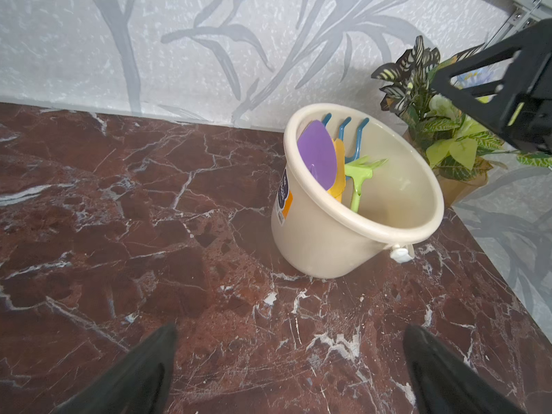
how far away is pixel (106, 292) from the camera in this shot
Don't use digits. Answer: twenty-nine centimetres
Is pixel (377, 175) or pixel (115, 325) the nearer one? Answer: pixel (115, 325)
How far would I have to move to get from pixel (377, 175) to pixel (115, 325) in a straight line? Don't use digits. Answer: forty-one centimetres
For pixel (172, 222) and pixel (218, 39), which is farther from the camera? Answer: pixel (218, 39)
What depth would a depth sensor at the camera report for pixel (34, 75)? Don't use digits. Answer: forty-two centimetres
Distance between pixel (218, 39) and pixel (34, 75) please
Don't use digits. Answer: thirty-two centimetres
